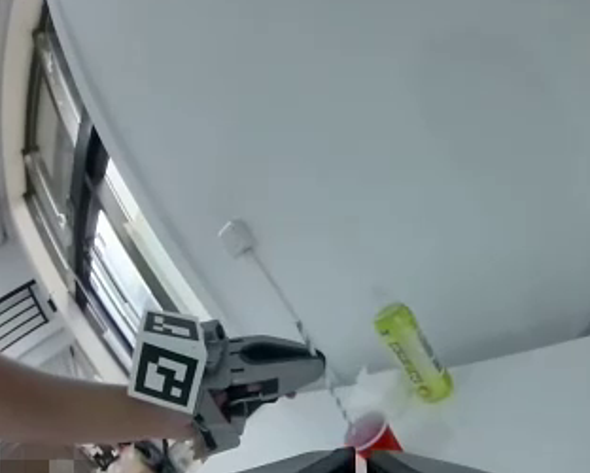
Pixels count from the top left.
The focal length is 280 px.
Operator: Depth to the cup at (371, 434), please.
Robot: around 311 mm
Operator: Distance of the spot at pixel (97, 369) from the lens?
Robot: around 3090 mm
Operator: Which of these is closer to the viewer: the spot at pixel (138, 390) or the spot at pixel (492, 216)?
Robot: the spot at pixel (138, 390)
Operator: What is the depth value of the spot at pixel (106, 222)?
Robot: around 2063 mm
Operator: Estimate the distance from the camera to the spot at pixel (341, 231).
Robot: around 642 mm
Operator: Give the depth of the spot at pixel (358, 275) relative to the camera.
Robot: around 646 mm
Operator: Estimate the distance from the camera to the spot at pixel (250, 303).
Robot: around 901 mm
